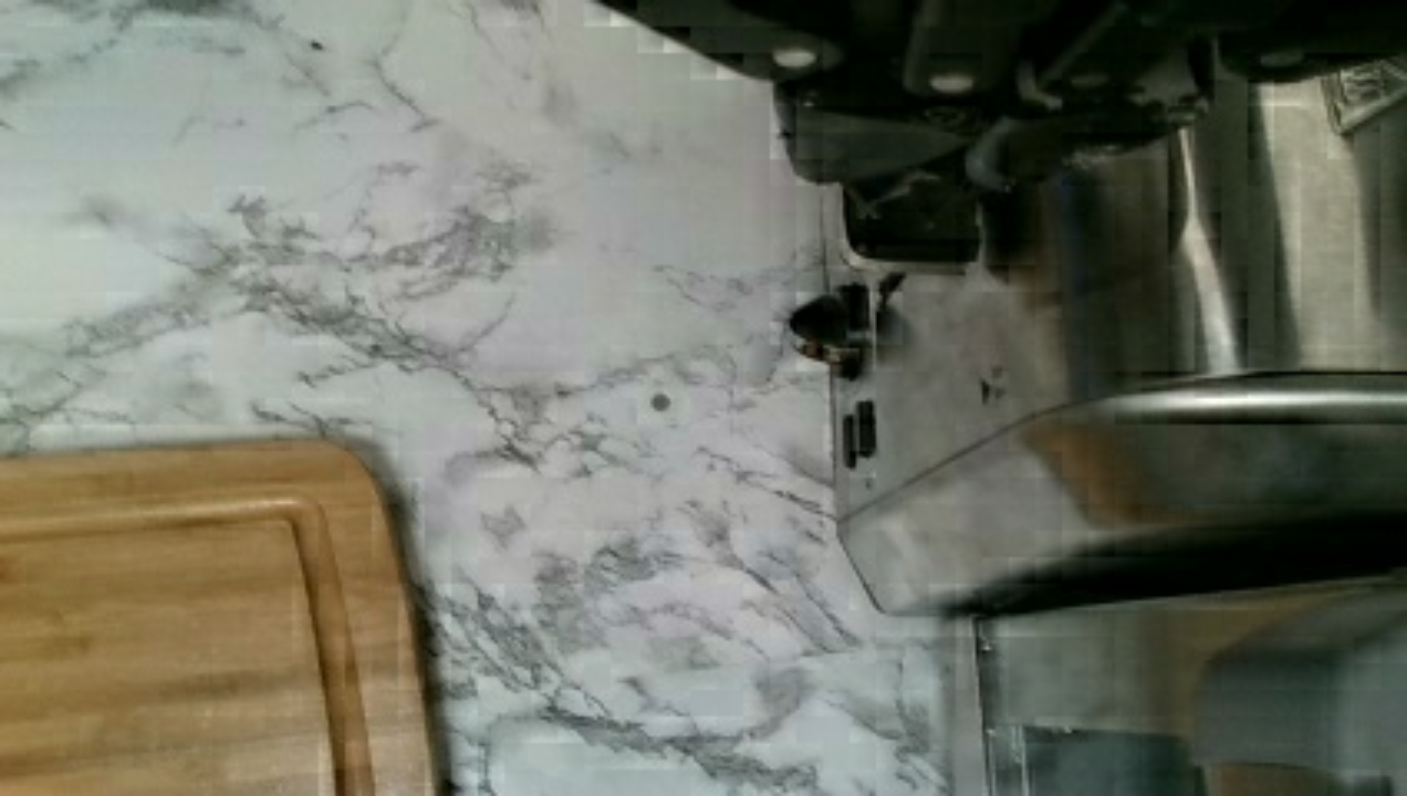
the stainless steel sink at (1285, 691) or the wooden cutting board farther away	wooden cutting board
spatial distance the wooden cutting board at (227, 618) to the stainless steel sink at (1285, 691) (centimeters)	26.7
